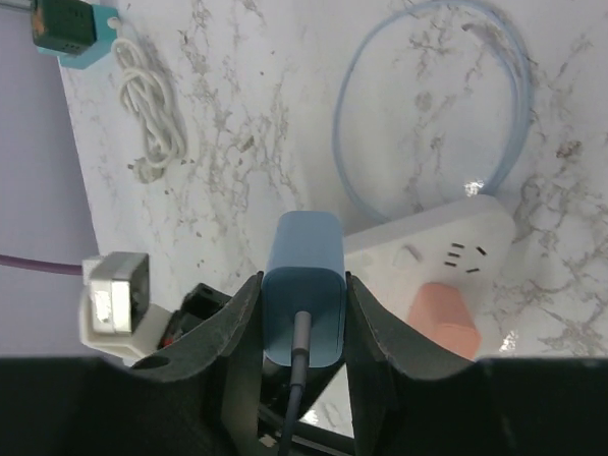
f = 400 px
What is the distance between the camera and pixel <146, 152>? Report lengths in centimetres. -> 48.6
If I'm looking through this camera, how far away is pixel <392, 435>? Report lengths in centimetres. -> 6.0
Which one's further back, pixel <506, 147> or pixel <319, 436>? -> pixel <319, 436>
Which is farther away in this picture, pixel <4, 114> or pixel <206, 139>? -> pixel <4, 114>
